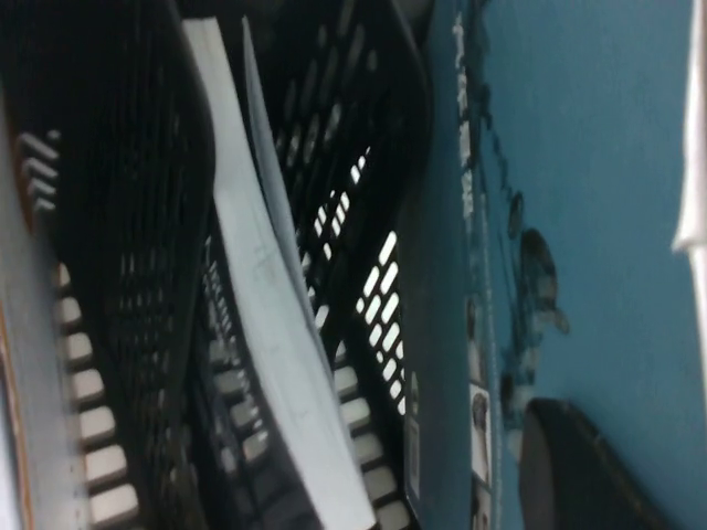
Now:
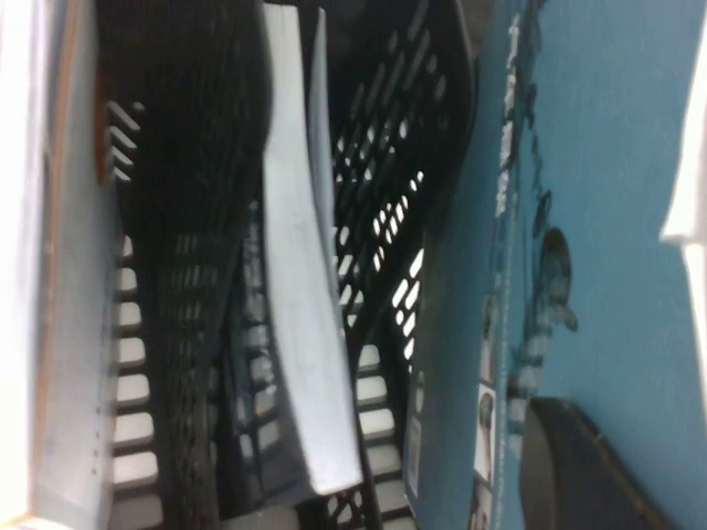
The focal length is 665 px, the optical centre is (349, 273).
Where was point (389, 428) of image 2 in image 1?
[365, 417]
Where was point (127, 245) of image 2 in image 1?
[63, 273]
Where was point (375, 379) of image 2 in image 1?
[344, 369]
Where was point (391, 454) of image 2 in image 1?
[372, 442]
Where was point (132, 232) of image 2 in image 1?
[65, 258]
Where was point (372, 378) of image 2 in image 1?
[342, 369]
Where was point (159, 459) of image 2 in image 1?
[137, 490]
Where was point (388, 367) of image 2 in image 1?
[354, 355]
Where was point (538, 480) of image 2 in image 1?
on the gripper
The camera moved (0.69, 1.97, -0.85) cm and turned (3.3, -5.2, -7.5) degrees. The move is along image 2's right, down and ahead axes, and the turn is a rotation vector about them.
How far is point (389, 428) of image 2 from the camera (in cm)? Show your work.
Same point in image 1: (365, 417)
Lens distortion: small
Corrected for the turn = (365, 417) rotated by (-3.3, 5.2, 7.5) degrees = (404, 463)
Shift in y = 463 − 428 = 35 px
Pixels from centre = 463 − 273 = 190 px
Depth = (focal length × move down − pixels from centre × move ahead) / shift = (665 × 1.97 − 190 × (-0.85)) / 35 = (1310.05 − (-161.5)) / 35 = 1471.55 / 35 = 42.0 cm
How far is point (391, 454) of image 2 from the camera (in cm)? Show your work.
Same point in image 1: (372, 442)
Lens distortion: small
Corrected for the turn = (372, 442) rotated by (-3.3, 5.2, 7.5) degrees = (408, 490)
Shift in y = 490 − 454 = 36 px
Pixels from centre = 490 − 273 = 217 px
Depth = (focal length × move down − pixels from centre × move ahead) / shift = (665 × 1.97 − 217 × (-0.85)) / 36 = (1310.05 − (-184.45)) / 36 = 1494.5 / 36 = 41.5 cm
